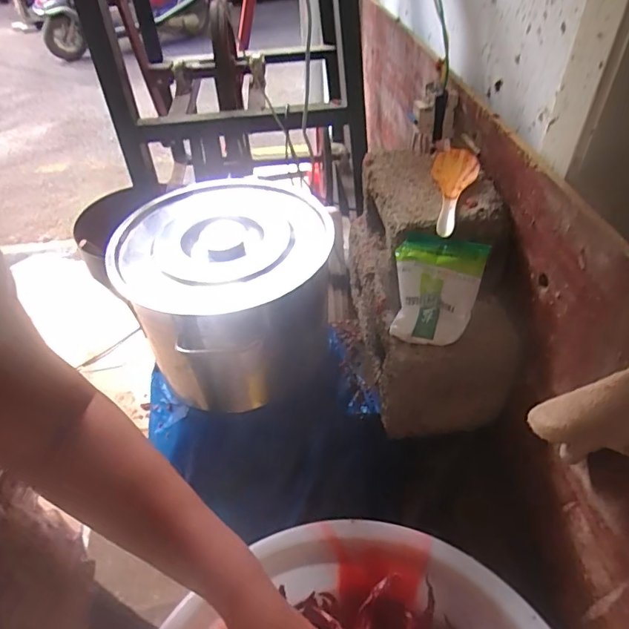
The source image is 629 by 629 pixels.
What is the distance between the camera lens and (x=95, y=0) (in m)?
0.870

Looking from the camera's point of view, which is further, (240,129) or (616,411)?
(240,129)

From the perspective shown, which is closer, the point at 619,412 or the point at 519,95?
the point at 619,412

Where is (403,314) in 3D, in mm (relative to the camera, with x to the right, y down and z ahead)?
(122, -1, 660)

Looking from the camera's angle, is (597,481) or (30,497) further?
(30,497)

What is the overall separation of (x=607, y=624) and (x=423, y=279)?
46.4cm

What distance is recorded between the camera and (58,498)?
36.4 cm

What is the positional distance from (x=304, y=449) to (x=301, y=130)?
0.646 metres

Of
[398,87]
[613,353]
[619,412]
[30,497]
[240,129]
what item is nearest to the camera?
[619,412]

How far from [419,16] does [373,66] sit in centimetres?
28.6

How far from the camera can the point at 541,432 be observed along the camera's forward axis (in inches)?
18.87

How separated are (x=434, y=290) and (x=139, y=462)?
0.427 m

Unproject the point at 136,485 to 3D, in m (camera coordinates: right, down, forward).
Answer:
(-0.137, 0.131, 0.368)

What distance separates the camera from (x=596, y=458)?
0.540 meters

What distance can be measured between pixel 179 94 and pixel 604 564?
3.856ft

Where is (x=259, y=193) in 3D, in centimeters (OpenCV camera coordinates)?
(-9.1, -20.3, 80.1)

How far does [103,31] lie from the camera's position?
0.905 metres

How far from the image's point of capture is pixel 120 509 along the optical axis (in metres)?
0.359

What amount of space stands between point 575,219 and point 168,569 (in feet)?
1.720

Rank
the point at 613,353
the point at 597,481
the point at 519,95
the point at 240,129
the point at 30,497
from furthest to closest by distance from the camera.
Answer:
1. the point at 240,129
2. the point at 519,95
3. the point at 30,497
4. the point at 597,481
5. the point at 613,353

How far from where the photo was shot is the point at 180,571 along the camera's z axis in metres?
0.358

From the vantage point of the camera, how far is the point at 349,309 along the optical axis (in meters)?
1.237

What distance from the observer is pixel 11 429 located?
0.296 m
